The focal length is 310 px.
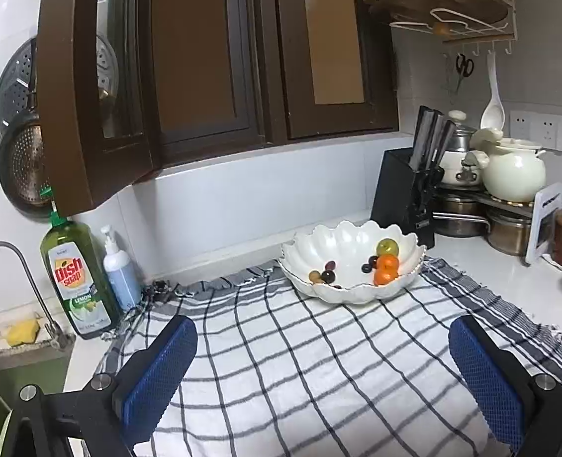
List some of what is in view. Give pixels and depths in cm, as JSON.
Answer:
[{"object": "checked cloth", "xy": [307, 385], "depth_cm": 36.7}, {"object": "green fruit", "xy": [387, 246], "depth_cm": 59.7}, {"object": "white scalloped bowl", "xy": [349, 290], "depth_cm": 45.9}]

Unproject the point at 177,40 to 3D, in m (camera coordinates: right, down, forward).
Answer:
(-0.278, -0.471, 0.639)

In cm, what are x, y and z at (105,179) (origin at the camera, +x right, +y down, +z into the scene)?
(-22.9, -6.2, 34.5)

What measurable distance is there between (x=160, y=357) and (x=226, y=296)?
0.529m

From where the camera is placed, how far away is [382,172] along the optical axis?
2.172ft

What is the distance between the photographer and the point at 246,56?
27.76 inches

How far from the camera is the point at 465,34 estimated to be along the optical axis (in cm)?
53.4

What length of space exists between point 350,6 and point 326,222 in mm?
630

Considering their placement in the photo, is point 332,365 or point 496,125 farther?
point 496,125

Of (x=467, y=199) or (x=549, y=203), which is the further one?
(x=467, y=199)

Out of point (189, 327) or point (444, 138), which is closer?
point (189, 327)

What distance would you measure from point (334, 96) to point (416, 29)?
28.7 cm

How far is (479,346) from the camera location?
78mm

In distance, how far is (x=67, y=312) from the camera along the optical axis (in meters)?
0.473

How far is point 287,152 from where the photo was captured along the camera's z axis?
2.211ft

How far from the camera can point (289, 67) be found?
673 mm

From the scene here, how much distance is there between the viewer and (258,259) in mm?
704

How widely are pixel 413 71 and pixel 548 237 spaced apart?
1.883 ft
